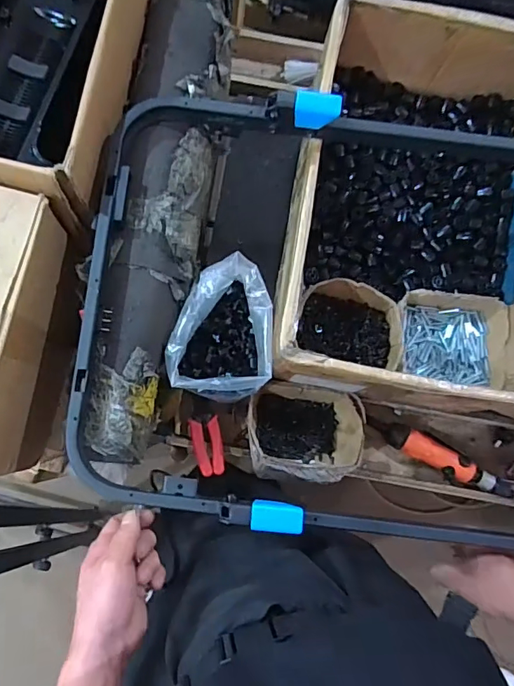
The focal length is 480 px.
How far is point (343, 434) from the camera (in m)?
0.694
